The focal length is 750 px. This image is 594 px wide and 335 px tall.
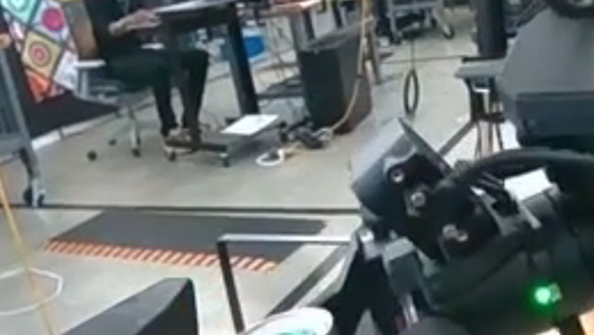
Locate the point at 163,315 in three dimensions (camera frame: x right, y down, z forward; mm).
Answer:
(-16, 19, 94)

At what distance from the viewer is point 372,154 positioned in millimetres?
305

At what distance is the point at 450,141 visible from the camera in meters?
3.81

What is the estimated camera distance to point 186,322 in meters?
0.10

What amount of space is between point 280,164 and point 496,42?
3058mm

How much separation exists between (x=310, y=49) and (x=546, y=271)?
13.990ft

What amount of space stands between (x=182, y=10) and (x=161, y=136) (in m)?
0.94

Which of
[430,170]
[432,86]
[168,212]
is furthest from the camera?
[432,86]

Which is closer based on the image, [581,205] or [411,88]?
[581,205]

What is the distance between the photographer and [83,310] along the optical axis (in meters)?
2.93

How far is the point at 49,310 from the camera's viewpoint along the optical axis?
2973 mm

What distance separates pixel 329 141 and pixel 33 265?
178.4cm

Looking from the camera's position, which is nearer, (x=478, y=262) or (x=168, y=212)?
(x=478, y=262)

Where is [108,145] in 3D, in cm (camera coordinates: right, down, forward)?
(-130.5, -15.0, 537.3)

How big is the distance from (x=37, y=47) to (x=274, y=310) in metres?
3.79

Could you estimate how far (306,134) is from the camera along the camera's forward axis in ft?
14.69

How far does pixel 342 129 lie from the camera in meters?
4.54

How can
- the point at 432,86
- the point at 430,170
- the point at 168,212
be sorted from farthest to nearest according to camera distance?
the point at 432,86 → the point at 168,212 → the point at 430,170

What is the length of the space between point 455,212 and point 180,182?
4032 millimetres

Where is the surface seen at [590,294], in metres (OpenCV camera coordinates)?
(0.122, 0.053, 0.297)

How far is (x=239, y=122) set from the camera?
4642 mm

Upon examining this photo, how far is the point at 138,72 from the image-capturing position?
4.56 m

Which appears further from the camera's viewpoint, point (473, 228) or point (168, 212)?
point (168, 212)
